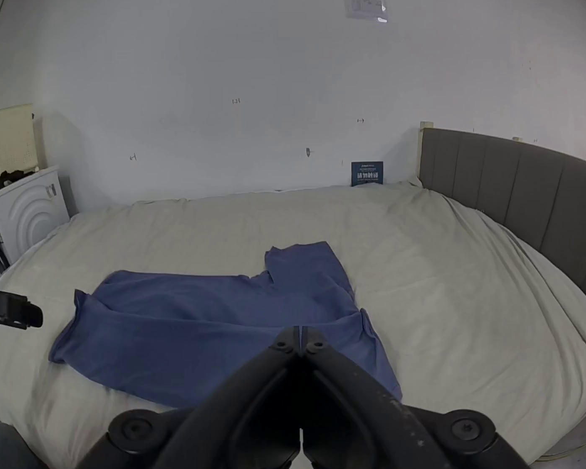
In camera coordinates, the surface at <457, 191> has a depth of 77 cm.
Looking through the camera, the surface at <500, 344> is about 27 cm away.
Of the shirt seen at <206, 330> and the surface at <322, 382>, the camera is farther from the shirt seen at <206, 330>.
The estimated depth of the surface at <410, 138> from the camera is 110 cm.
